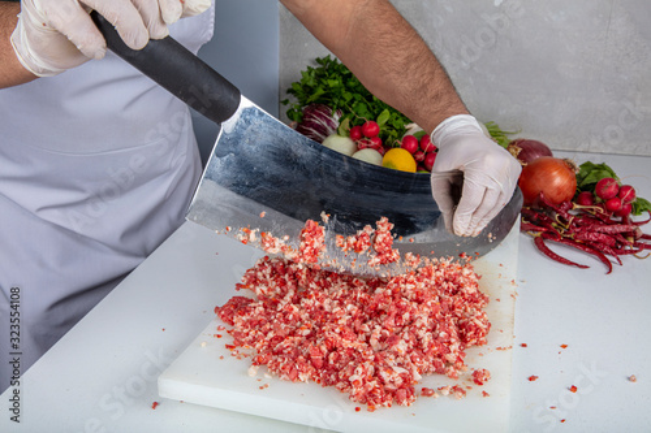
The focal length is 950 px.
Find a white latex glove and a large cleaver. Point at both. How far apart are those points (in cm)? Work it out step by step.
White latex glove: at (477, 174), depth ~ 95.1 cm
Large cleaver: at (298, 176), depth ~ 95.1 cm
Offset in the image plane ~ 17.8 cm
Depth offset = 95.1 - 95.1 = 0.0 cm
Straight-line distance = sqrt(offset in the image plane**2 + depth offset**2) = sqrt(17.8**2 + 0.0**2) = 17.8 cm
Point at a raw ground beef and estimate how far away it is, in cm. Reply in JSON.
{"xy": [358, 325], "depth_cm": 91.0}
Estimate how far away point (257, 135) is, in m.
0.937
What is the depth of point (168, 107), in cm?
113.9
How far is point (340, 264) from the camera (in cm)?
94.6
